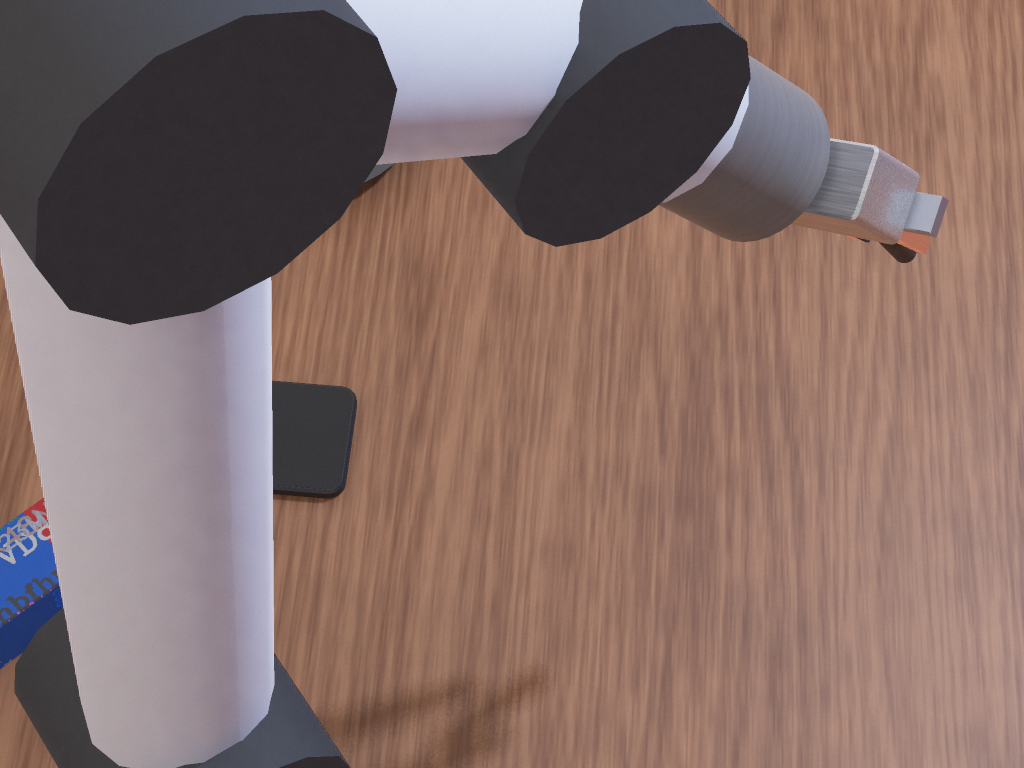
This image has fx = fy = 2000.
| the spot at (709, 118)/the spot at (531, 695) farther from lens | the spot at (531, 695) |
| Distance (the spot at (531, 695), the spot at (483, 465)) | 13.9 centimetres |
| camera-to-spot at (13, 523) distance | 102.4 centimetres |
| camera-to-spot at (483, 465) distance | 109.5 centimetres |
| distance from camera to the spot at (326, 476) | 107.9 centimetres |
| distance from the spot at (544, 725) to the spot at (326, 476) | 18.2 centimetres |
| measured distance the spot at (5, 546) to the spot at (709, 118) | 49.9 centimetres |
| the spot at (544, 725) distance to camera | 101.2 centimetres |
